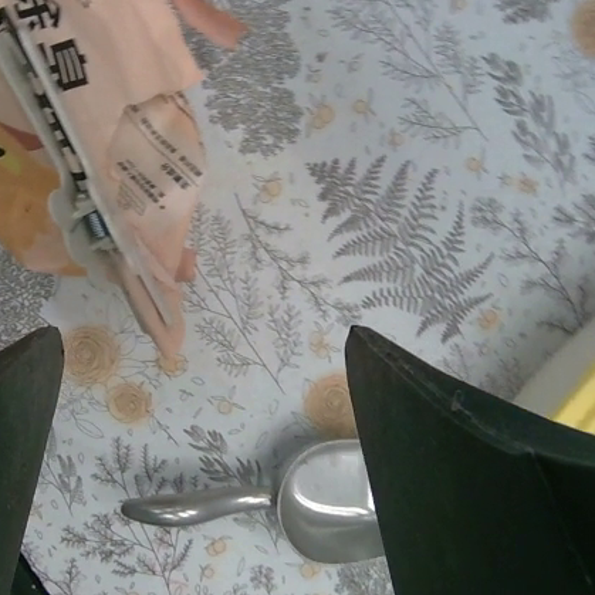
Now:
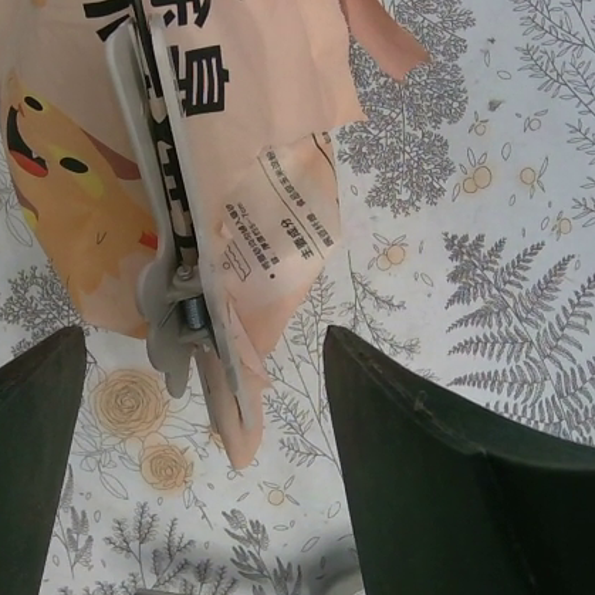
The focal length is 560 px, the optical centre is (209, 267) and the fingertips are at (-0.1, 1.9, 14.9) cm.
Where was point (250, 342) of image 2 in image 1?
[158, 262]
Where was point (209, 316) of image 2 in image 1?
[105, 225]
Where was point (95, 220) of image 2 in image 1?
[21, 194]
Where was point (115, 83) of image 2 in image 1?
[4, 73]
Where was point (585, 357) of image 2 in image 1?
[439, 238]
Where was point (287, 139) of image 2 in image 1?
[143, 99]
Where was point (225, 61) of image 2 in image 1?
[80, 49]
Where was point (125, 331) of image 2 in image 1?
[60, 270]
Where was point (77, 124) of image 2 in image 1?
out of view
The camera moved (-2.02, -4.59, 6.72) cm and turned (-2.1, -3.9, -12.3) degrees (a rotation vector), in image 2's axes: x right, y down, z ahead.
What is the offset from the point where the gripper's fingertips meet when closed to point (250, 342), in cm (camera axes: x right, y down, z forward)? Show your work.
Match in image 1: (158, 262)
Lens distortion: small
Without the rotation = (158, 262) rotated by (2.1, 3.9, 12.3) degrees = (200, 235)
Disparity in y = 235 - 342 = -107 px
Pixels from centre = 235 - 267 = -32 px
Depth = (focal length · move down - pixels from centre · move ahead) / disparity = (560 · (-4.59) - (-32) · 6.72) / (-107) = (-2570.4 - (-215.04)) / (-107) = -2355.36 / (-107) = 22.0 cm
Right of the camera = (x - centre x) · depth / focal length = (250 - 209) · 22.0 / 560 = 1.6 cm
Down from the camera = (y - centre y) · depth / focal length = (342 - 267) · 22.0 / 560 = 2.9 cm
From the fingertips = (right, down, depth) - fingertips = (1.6, 2.9, 22.0) - (-0.1, 1.9, 14.9) = (1.7, 1.0, 7.1) cm
If I closed now, would that point be between the fingertips? no
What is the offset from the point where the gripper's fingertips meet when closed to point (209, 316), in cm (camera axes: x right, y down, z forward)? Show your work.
Match in image 1: (105, 225)
Lens distortion: small
Without the rotation = (105, 225) rotated by (2.1, 3.9, 12.3) degrees = (157, 188)
Disparity in y = 188 - 316 = -128 px
Pixels from centre = 188 - 267 = -79 px
Depth = (focal length · move down - pixels from centre · move ahead) / disparity = (560 · (-4.59) - (-79) · 6.72) / (-128) = (-2570.4 - (-530.88)) / (-128) = -2039.52 / (-128) = 15.9 cm
Right of the camera = (x - centre x) · depth / focal length = (209 - 209) · 15.9 / 560 = 0.0 cm
Down from the camera = (y - centre y) · depth / focal length = (316 - 267) · 15.9 / 560 = 1.4 cm
From the fingertips = (right, down, depth) - fingertips = (0.0, 1.4, 15.9) - (-0.1, 1.9, 14.9) = (0.1, -0.5, 1.0) cm
If I closed now, would that point be between the fingertips? maybe
